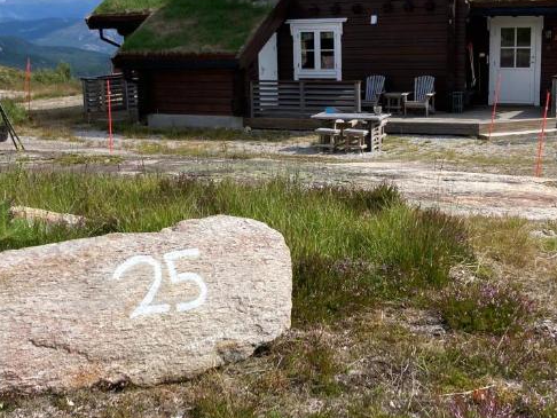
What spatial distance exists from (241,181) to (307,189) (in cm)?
114

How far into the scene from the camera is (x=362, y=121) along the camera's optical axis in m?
20.0

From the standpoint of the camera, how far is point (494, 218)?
10.4 metres

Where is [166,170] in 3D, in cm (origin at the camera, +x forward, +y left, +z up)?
(1611, 222, 78)

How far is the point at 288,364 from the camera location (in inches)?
232

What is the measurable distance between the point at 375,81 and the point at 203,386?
19.1m

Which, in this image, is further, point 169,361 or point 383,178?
point 383,178

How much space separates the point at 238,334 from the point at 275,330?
0.36m

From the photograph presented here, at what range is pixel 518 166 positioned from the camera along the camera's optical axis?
54.1ft

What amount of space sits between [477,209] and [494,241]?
2.26 meters

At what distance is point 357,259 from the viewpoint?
25.8ft

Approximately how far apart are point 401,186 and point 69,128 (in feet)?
47.6

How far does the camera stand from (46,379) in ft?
17.5

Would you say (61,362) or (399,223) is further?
(399,223)

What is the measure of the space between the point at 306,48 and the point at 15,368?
20.8 metres

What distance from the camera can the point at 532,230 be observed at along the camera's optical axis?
32.9ft

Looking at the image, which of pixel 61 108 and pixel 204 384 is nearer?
pixel 204 384

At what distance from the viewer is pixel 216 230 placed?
5939mm

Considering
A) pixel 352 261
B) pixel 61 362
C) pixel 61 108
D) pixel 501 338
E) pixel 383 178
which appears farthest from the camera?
pixel 61 108

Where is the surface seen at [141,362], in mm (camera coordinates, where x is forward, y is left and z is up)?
(5568, 934, -1045)

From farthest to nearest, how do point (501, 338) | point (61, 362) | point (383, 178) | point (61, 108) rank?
point (61, 108), point (383, 178), point (501, 338), point (61, 362)

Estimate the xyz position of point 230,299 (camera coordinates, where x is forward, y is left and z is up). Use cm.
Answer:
(588, 34, -65)

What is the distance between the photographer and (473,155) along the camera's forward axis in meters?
18.1
